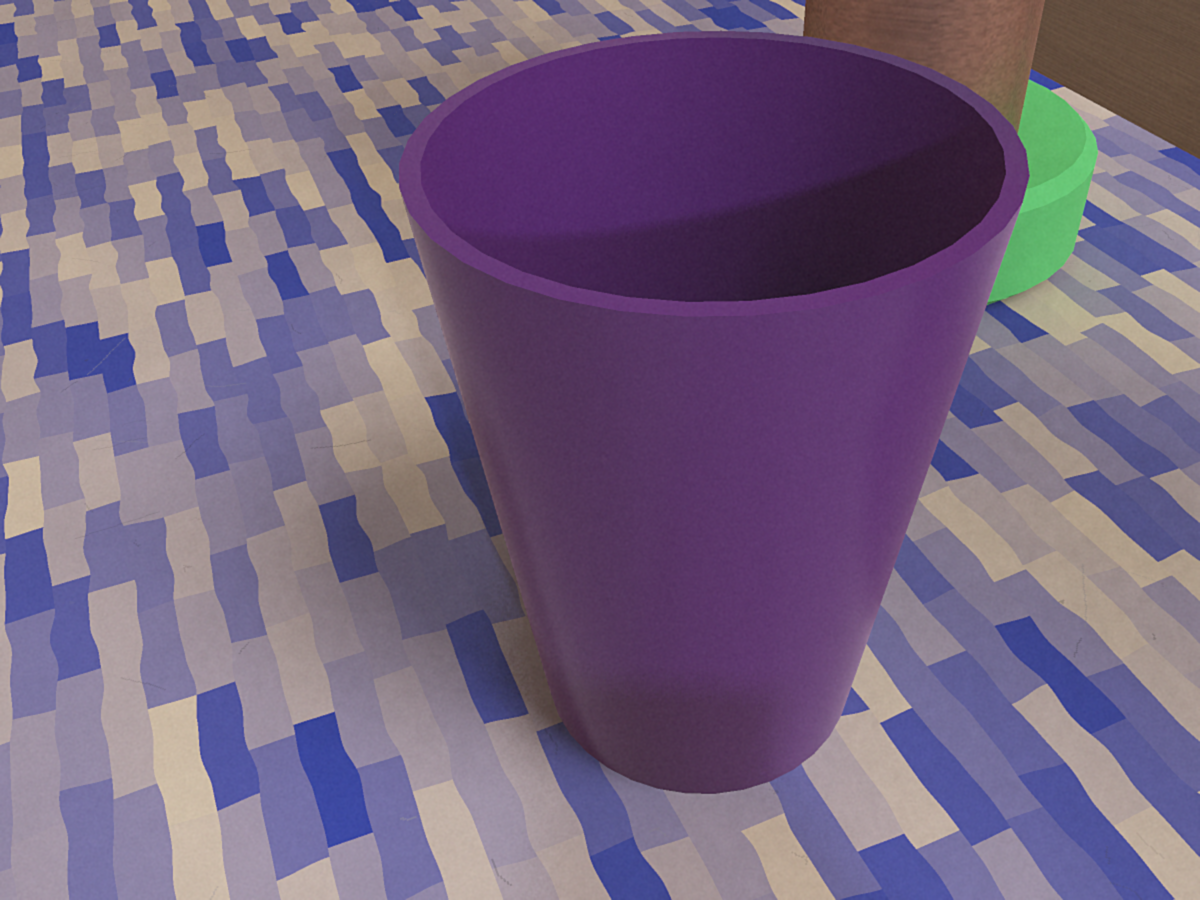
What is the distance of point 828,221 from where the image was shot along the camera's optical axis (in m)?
0.202

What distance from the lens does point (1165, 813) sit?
0.206 m

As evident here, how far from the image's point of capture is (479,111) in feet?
0.596

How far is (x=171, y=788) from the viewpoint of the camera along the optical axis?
0.219 meters

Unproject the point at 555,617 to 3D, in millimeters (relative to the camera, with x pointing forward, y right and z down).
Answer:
(191, -7, 28)

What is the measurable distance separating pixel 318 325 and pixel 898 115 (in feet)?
0.663

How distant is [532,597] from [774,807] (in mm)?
61

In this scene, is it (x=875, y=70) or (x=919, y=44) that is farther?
(x=919, y=44)

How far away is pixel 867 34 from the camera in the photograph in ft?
0.997

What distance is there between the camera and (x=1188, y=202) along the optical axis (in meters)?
0.372

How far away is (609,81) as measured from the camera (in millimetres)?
195

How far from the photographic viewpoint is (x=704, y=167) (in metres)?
0.206

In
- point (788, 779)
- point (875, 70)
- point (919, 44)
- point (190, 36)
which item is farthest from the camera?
point (190, 36)

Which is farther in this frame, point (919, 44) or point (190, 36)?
point (190, 36)

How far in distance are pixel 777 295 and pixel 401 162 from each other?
82mm

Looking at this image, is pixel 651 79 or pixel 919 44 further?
pixel 919 44

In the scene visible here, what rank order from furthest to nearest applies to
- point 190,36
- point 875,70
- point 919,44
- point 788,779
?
1. point 190,36
2. point 919,44
3. point 788,779
4. point 875,70

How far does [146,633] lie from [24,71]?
356 millimetres

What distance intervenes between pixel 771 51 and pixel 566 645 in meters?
0.105

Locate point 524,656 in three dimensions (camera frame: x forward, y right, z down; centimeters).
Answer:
(24.0, -1.6, 4.3)

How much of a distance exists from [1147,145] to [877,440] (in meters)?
0.312

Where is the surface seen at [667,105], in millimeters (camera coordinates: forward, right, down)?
(200, 12, -60)

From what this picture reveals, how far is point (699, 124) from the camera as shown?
0.202 meters
